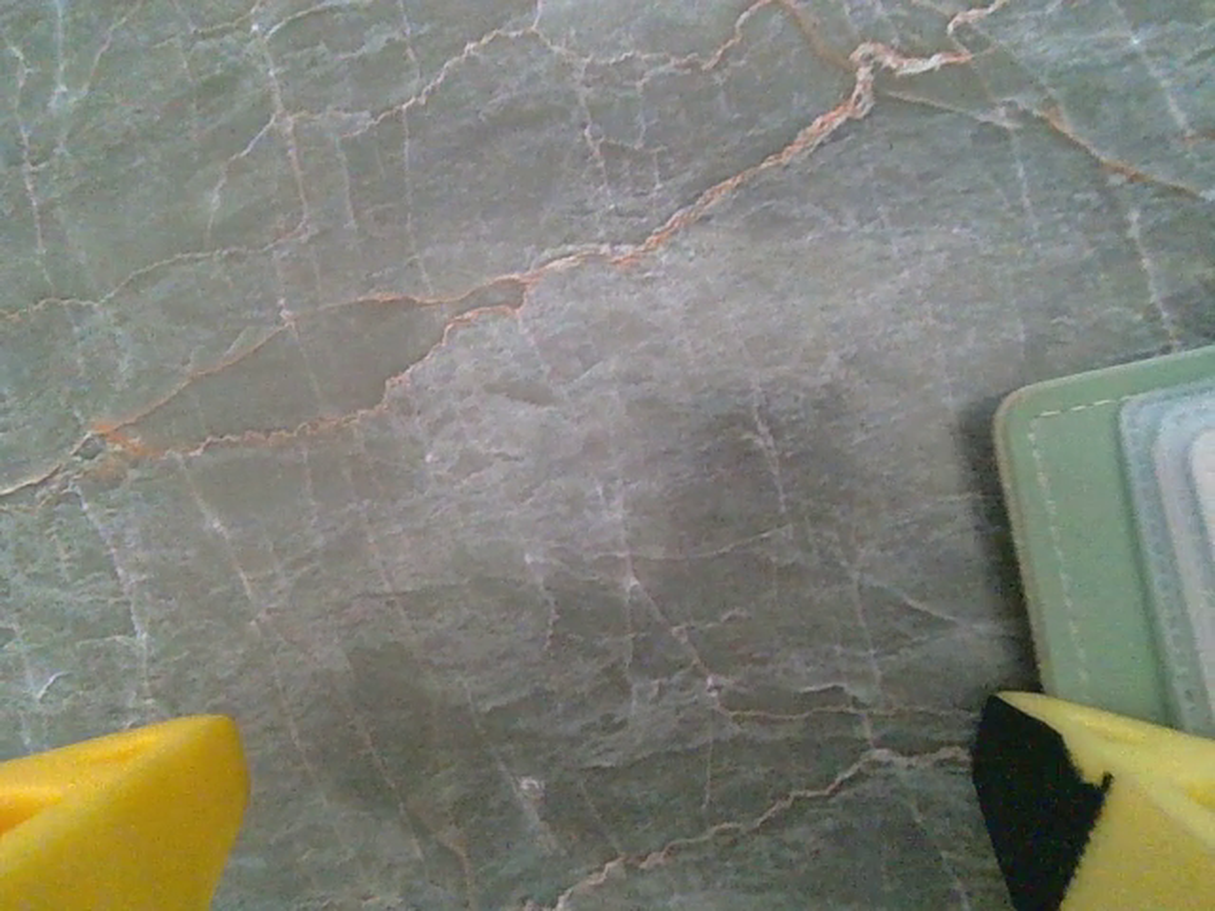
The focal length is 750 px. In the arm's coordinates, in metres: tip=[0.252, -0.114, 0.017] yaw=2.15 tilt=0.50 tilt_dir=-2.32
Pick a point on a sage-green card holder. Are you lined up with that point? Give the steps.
Sage-green card holder: at (1073, 483)
Spot straight below the gripper: (617, 710)
Offset right in the image ≈ 0.059 m
Offset up in the image ≈ 0.031 m
Image right, in the arm's axes = (cos(yaw), sin(yaw)) = (cos(2.15), sin(2.15)) = (-0.547, 0.837)
Image up, in the arm's axes = (-sin(yaw), cos(yaw)) = (-0.837, -0.547)
Move = offset right × image right + offset up × image up = 0.059 × (-0.547, 0.837) + 0.031 × (-0.837, -0.547) = (-0.058, 0.032) m
Target = tip + move = (0.252, -0.114) + (-0.058, 0.032) = (0.194, -0.082) m
Distance to move = √((-0.058)² + 0.032²) = 0.066 m
Lined up (within 0.02 m)? 0.066 ≥ 0.02, so no
